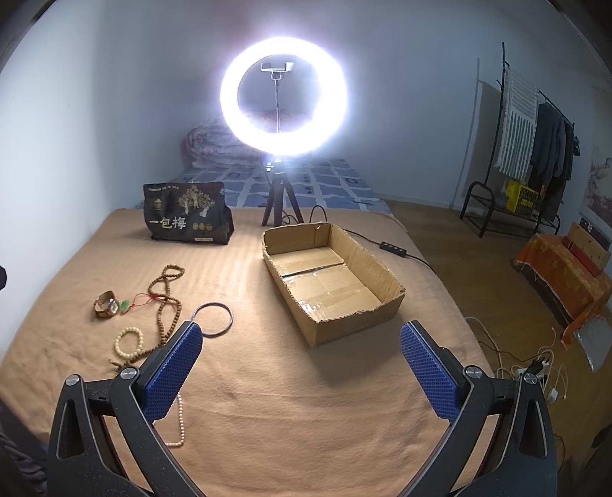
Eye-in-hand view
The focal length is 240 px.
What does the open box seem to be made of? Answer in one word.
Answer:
Cardboard
Based on this photo, what's the distance between point 207,381 and the open cardboard box at pixel 332,283 in centimetres?
Answer:
28.1
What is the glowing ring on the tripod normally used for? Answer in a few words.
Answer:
Lighting for videos or photos
More than 60 centimetres between the camera and the open cardboard box at pixel 332,283? Return a boolean.
Answer:
False
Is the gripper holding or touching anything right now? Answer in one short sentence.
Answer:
No, the gripper's jaws are open and empty.
Estimate how far from the lens point 207,381 is. Give it in centimetres.
Answer:
26.1
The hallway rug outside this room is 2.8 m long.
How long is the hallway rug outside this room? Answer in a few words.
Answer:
2.8 m long
